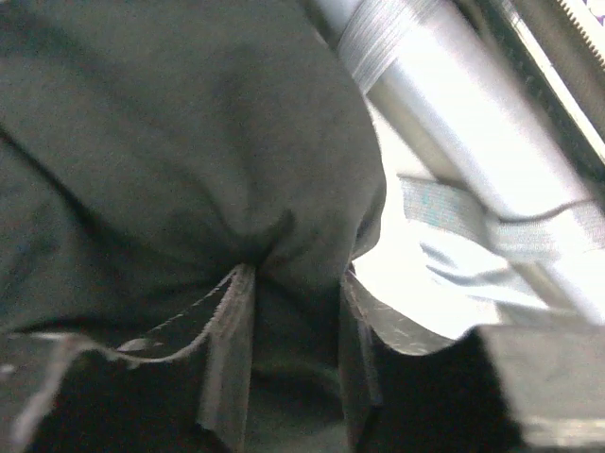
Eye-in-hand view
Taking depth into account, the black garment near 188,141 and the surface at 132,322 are 0.07 meters apart.
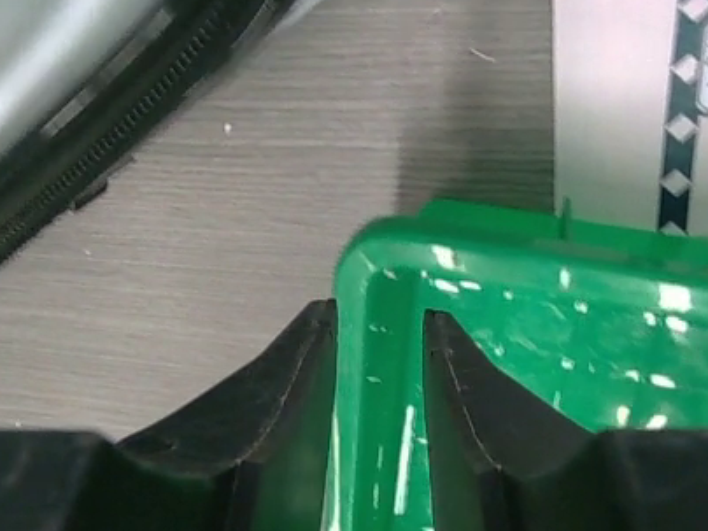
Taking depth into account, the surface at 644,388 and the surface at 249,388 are 0.20 meters apart.
